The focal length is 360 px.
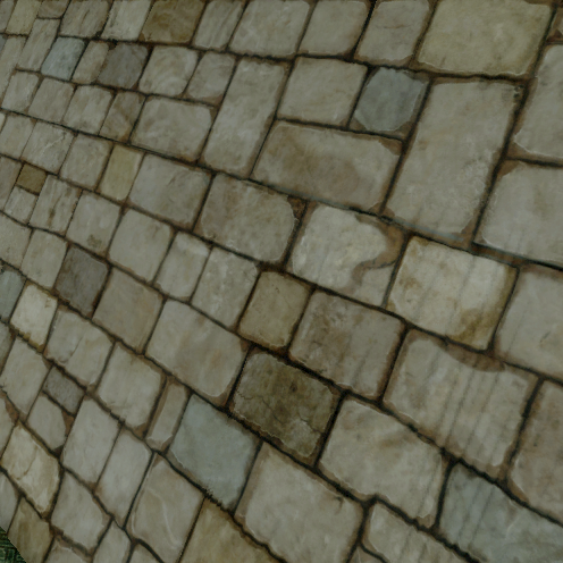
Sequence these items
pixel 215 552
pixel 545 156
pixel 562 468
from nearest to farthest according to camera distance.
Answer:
pixel 562 468 < pixel 545 156 < pixel 215 552

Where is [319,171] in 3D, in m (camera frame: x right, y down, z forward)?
(0.18, -0.52, 1.67)

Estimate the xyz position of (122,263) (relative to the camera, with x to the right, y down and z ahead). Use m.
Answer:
(-0.93, -0.12, 2.22)

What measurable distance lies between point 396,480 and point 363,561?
0.32m

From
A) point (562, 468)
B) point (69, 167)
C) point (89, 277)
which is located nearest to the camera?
point (562, 468)

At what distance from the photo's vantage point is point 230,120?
1963mm

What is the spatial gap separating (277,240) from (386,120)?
74cm

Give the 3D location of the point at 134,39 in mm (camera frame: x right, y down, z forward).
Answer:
(-1010, -1682, 2462)

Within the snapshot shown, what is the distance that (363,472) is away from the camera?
1442mm

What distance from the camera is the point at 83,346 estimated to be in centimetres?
229

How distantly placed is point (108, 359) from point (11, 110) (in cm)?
243

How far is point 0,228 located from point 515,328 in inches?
136

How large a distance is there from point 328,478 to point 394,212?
3.64 ft

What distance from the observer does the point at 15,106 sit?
10.1 feet

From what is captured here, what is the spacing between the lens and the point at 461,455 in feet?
4.25

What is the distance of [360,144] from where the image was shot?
5.20ft

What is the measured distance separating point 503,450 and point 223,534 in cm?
123

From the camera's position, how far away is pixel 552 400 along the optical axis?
46.1 inches

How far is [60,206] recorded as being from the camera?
2592 millimetres

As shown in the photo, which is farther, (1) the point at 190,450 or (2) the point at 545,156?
(1) the point at 190,450

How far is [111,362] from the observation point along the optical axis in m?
2.18

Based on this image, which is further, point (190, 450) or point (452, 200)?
point (190, 450)
